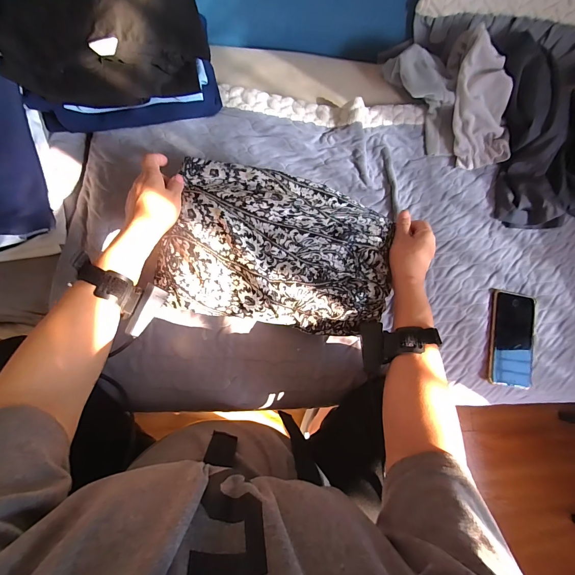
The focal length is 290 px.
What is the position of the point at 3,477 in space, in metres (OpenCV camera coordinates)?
(-0.190, 0.127, 0.197)

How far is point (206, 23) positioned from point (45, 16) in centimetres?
24.4

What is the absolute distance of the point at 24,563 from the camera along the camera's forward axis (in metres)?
0.157

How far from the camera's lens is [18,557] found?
0.155m

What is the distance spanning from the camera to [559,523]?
96.6 cm

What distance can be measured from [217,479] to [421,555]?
0.563 ft

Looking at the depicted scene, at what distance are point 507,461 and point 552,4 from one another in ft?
4.109

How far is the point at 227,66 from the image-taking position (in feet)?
1.781

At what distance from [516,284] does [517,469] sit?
2.846 feet

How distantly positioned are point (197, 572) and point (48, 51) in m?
0.612

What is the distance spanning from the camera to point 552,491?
0.983 meters

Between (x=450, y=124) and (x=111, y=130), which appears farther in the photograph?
(x=450, y=124)

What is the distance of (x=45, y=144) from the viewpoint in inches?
18.70

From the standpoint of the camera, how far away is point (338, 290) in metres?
0.416

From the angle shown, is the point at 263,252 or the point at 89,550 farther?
the point at 263,252

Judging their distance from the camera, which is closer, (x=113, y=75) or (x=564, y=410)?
(x=113, y=75)

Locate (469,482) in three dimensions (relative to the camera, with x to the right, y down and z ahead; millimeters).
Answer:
(179, 193, 290)

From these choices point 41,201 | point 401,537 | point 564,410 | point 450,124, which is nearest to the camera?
point 401,537

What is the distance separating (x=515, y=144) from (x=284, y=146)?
0.430 meters

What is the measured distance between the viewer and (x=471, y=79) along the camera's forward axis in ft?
1.710

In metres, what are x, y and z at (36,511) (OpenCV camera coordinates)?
(-0.162, 0.144, 0.189)

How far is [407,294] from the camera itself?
1.327 ft

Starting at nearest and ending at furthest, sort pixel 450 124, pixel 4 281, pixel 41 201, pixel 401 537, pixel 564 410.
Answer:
pixel 401 537
pixel 41 201
pixel 4 281
pixel 450 124
pixel 564 410
